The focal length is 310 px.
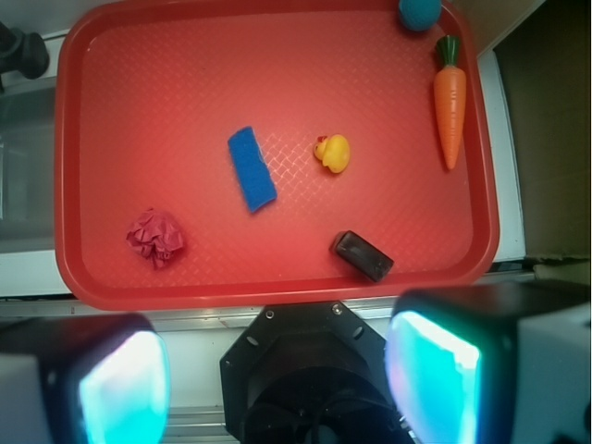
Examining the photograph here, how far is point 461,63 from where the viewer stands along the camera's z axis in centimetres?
28.1

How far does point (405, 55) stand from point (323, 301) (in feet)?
0.832

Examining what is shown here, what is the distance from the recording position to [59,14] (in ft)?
0.918

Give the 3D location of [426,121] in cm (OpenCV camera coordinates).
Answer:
(14.3, -10.3, 29.3)

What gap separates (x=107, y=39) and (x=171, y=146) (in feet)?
0.447

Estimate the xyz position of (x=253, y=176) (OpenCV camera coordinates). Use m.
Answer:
(-0.024, -0.044, 0.270)

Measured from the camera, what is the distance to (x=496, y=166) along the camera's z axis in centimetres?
29.3

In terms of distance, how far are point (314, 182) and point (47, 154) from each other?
26.6 cm

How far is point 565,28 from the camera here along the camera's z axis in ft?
0.685

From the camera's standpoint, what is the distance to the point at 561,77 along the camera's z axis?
227 millimetres

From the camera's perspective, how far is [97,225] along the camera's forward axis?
284 mm

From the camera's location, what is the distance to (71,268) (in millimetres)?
269

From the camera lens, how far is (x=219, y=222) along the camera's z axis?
0.287m

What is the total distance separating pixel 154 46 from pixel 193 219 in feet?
0.585

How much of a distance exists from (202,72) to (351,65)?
147 millimetres

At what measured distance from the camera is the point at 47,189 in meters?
0.287

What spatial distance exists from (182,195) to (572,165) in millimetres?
343

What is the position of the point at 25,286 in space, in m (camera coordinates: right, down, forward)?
(-0.254, 0.059, 0.283)
